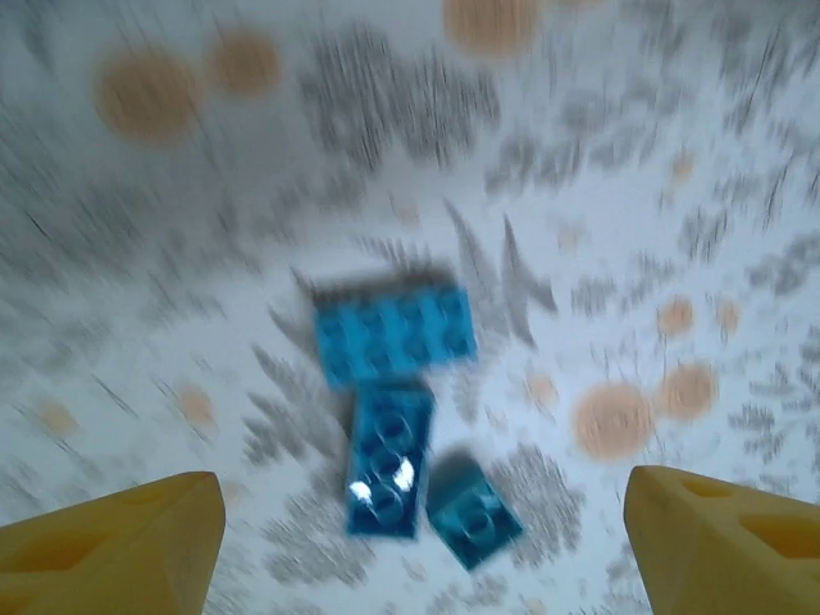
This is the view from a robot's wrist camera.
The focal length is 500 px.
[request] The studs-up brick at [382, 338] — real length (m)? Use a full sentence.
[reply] At full length, the studs-up brick at [382, 338] measures close to 0.062 m.
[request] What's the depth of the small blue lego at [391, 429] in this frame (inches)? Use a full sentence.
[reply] From the lens, the small blue lego at [391, 429] is about 8.2 in away.
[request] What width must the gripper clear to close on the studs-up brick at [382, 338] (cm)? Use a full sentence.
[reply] The estimated width of the studs-up brick at [382, 338] is 3.3 cm.
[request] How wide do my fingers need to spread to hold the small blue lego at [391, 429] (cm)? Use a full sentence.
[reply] The real width of the small blue lego at [391, 429] is roughly 3.1 cm.
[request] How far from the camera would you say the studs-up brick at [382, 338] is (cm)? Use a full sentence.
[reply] Seen from the camera, the studs-up brick at [382, 338] lies at a depth of 20.2 cm.
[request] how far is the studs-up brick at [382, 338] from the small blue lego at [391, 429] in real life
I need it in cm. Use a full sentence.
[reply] Going straight from the small blue lego at [391, 429] to the studs-up brick at [382, 338] covers 3.9 cm.
